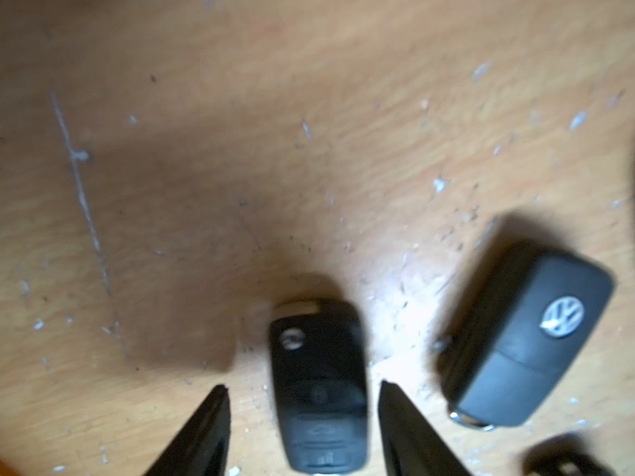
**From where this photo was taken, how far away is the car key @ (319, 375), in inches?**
Looks like 3.3 in.

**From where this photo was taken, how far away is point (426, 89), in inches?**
Looks like 3.3 in.

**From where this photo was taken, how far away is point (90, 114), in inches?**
Looks like 3.0 in.

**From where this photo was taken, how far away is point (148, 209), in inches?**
Looks like 3.3 in.

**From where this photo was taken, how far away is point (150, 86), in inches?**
Looks like 3.0 in.

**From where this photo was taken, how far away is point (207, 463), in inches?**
Looks like 2.8 in.

